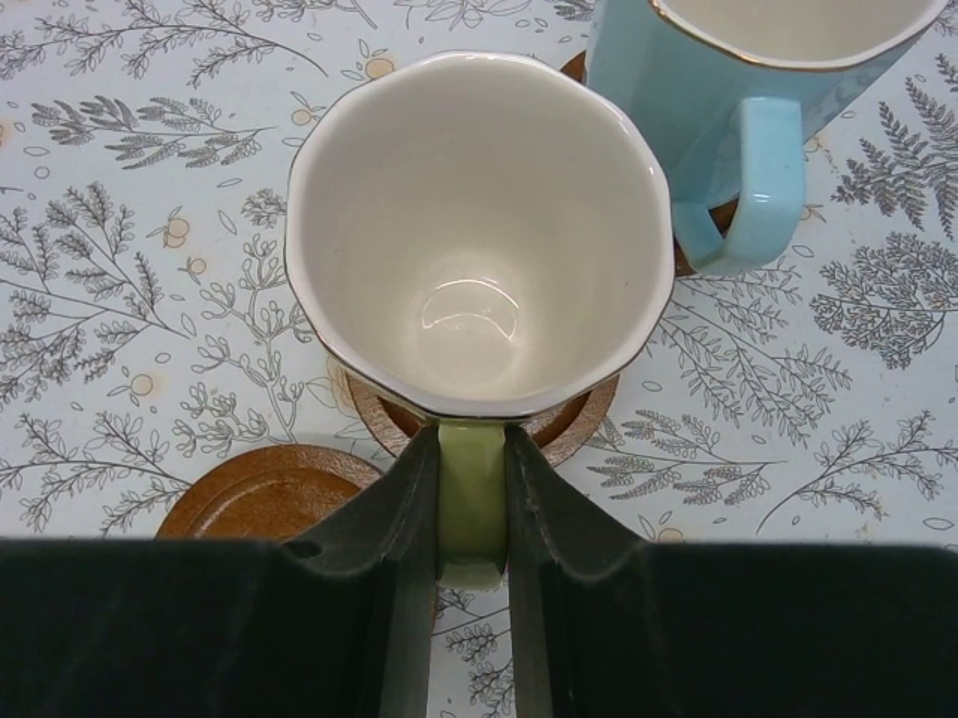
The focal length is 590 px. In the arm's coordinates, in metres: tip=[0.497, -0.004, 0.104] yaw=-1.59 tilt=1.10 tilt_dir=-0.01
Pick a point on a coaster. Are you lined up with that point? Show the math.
Coaster: pixel (560, 430)
Spot straight below the gripper: (474, 441)
Offset right in the picture: about 0.032 m
Offset up in the picture: about 0.012 m
Picture right, in the arm's axes = (cos(yaw), sin(yaw)) = (cos(-1.59), sin(-1.59)) = (-0.019, -1.000)
Picture up, in the arm's axes = (-sin(yaw), cos(yaw)) = (1.000, -0.019)
Move = offset right * picture right + offset up * picture up = 0.032 * (-0.019, -1.000) + 0.012 * (1.000, -0.019) = (0.011, -0.032) m
Target = tip + move = (0.497, -0.004) + (0.011, -0.032) = (0.508, -0.036) m
Distance to move = sqrt(0.011^2 + (-0.032)^2) = 0.034 m
Lined up (within 0.02 m)? 0.034 >= 0.02, so no
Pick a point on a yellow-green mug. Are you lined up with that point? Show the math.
Yellow-green mug: pixel (481, 265)
Spot straight below the gripper: (474, 441)
Offset right in the picture: about 0.002 m
Offset up in the picture: about 0.051 m
Picture right, in the arm's axes = (cos(yaw), sin(yaw)) = (cos(-1.59), sin(-1.59)) = (-0.019, -1.000)
Picture up, in the arm's axes = (-sin(yaw), cos(yaw)) = (1.000, -0.019)
Move = offset right * picture right + offset up * picture up = 0.002 * (-0.019, -1.000) + 0.051 * (1.000, -0.019) = (0.051, -0.003) m
Target = tip + move = (0.497, -0.004) + (0.051, -0.003) = (0.548, -0.007) m
Distance to move = sqrt(0.051^2 + (-0.003)^2) = 0.051 m
Lined up (within 0.02 m)? 0.051 >= 0.02, so no
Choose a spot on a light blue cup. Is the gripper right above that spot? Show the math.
Light blue cup: pixel (726, 83)
Spot straight below the gripper: (474, 441)
Offset right in the picture: about 0.061 m
Offset up in the picture: about 0.083 m
Picture right, in the arm's axes = (cos(yaw), sin(yaw)) = (cos(-1.59), sin(-1.59)) = (-0.019, -1.000)
Picture up, in the arm's axes = (-sin(yaw), cos(yaw)) = (1.000, -0.019)
Move = offset right * picture right + offset up * picture up = 0.061 * (-0.019, -1.000) + 0.083 * (1.000, -0.019) = (0.082, -0.063) m
Target = tip + move = (0.497, -0.004) + (0.082, -0.063) = (0.579, -0.067) m
Distance to move = sqrt(0.082^2 + (-0.063)^2) = 0.103 m
Lined up (within 0.02 m)? 0.103 >= 0.02, so no
